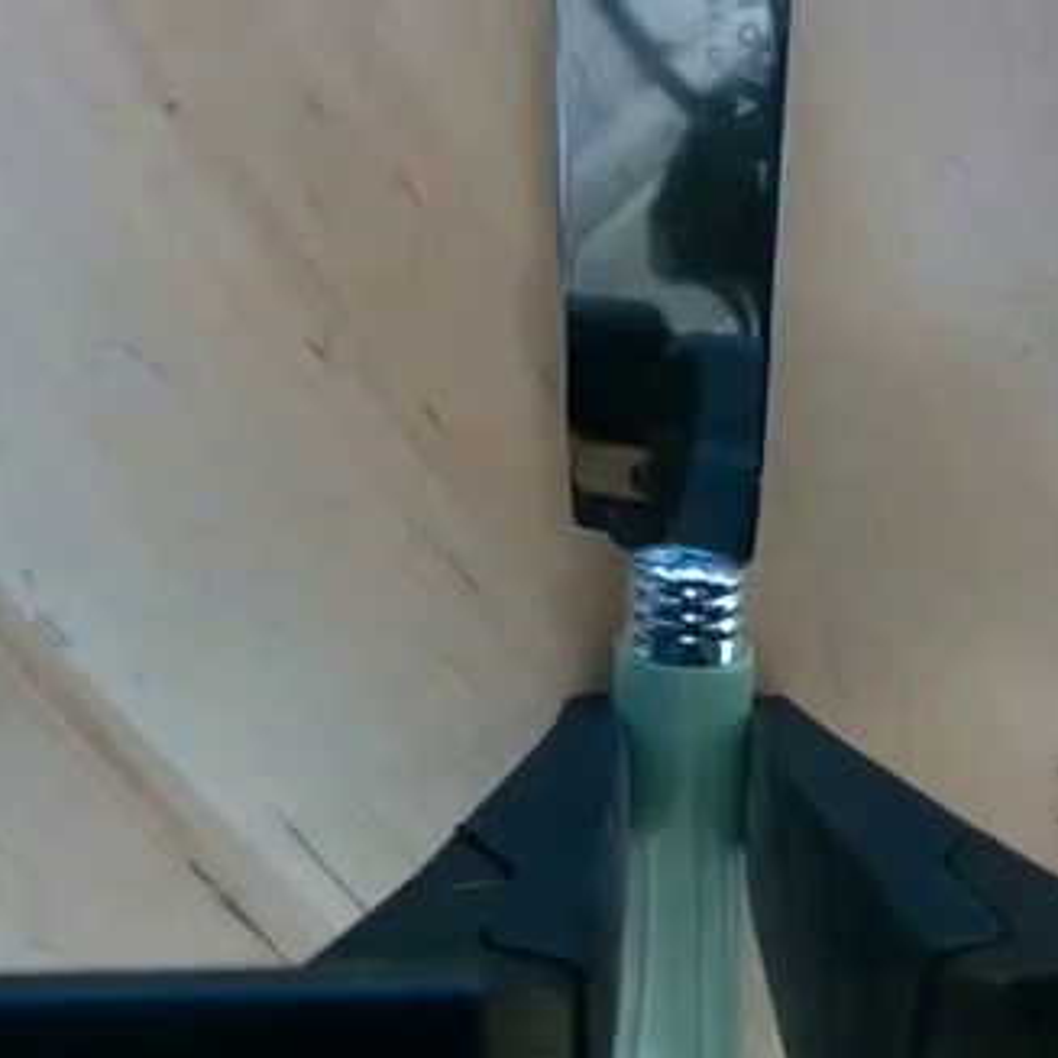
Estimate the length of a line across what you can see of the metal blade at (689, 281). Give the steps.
Actual size: about 1.7 cm
Opposite edges: (564, 281), (771, 281)
Apparent size = 771 - 564 = 207 px
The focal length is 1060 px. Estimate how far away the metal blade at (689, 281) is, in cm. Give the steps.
Distance = focal length * actual size / apparent size = 1060 * 1.7 / 207 = 8.7 cm
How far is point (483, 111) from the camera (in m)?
0.084
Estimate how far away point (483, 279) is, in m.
0.088
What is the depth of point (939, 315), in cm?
9.0
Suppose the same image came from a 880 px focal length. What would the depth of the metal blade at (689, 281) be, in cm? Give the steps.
Distance = focal length * actual size / apparent size = 880 * 1.7 / 207 = 7.2 cm
